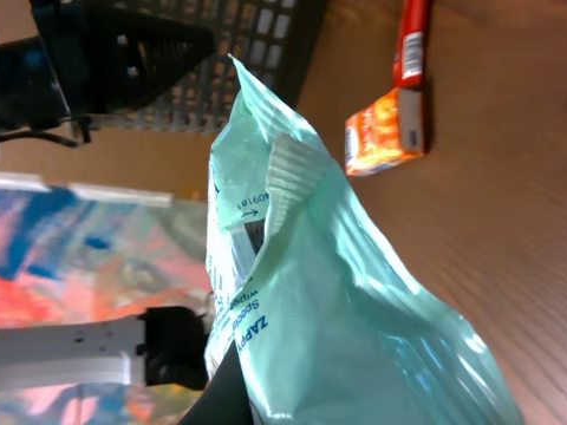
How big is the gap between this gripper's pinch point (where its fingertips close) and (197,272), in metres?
1.068

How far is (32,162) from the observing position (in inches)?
33.47

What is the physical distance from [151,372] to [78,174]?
0.632 meters

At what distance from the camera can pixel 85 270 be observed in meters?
1.020

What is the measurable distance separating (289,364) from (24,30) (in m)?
0.812

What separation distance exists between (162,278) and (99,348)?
69.9 cm

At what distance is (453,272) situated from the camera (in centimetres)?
25.2

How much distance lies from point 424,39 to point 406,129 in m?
0.081

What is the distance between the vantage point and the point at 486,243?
232mm

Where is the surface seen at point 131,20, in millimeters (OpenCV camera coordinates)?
(-100, -126, 250)

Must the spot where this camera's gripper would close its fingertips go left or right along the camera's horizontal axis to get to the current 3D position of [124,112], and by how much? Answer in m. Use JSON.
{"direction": "left", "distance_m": 0.115}

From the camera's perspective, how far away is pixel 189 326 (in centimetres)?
47.6

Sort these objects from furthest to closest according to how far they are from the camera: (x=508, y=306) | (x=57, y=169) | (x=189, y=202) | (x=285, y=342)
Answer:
(x=189, y=202), (x=57, y=169), (x=508, y=306), (x=285, y=342)

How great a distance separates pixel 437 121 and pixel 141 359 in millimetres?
383

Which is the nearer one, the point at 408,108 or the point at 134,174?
the point at 408,108

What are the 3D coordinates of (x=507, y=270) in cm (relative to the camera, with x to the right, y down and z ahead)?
(12.8, 3.3, 21.7)

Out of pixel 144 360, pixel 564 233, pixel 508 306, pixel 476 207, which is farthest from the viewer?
pixel 144 360

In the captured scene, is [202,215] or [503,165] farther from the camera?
[202,215]

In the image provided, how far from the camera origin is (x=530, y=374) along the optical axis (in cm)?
19.8

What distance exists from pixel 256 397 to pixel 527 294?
0.197m

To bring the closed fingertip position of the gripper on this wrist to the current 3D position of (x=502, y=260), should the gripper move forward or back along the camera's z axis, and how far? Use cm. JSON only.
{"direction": "forward", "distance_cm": 12.5}

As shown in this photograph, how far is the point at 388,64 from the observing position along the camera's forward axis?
345 mm

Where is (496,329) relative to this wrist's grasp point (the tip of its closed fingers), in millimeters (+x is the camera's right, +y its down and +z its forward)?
(123, 33, 124)

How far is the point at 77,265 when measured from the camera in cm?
100.3

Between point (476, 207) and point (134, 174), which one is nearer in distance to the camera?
point (476, 207)

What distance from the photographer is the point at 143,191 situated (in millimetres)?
965

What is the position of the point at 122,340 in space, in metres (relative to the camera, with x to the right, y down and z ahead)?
(-0.182, 0.145, 0.432)
